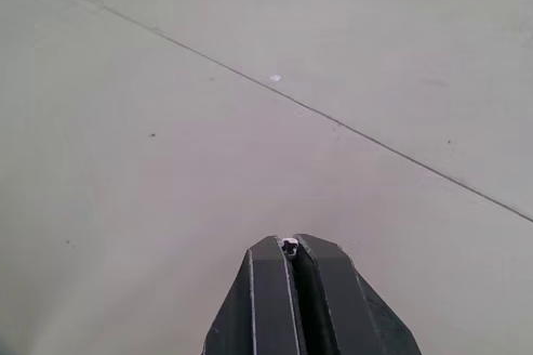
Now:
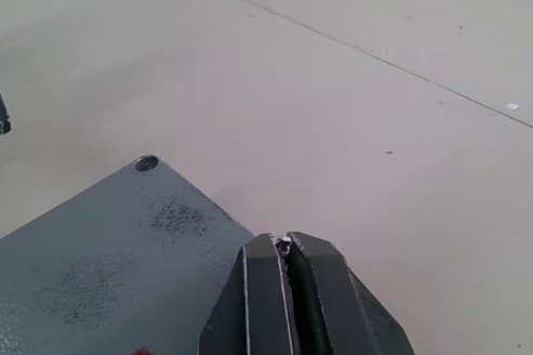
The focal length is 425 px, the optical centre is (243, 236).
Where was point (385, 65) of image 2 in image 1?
[200, 42]
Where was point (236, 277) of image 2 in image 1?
on the gripper
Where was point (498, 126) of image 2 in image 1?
[297, 100]
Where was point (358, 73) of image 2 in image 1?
[173, 52]
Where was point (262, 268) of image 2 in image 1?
on the gripper
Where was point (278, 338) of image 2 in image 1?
on the gripper
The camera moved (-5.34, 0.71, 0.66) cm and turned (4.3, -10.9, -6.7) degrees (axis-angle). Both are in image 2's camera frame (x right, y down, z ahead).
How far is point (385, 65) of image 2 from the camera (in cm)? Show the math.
Same point in image 1: (200, 42)
Lens distortion: small
Corrected for the turn = (200, 42) rotated by (-4.3, 10.9, 6.7) degrees = (302, 80)
Disparity in x = 302 - 385 = -83 px
Pixels from centre = 302 - 243 = 59 px
Depth = (focal length × move right - pixels from centre × move ahead) / disparity = (425 × (-5.34) - 59 × 0.66) / (-83) = (-2269.5 - 38.94) / (-83) = -2308.44 / (-83) = 27.8 cm
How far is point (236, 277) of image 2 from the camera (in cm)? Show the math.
Same point in image 1: it moves with the camera, so can't triangulate
Depth by eye ≈ 7.7 cm
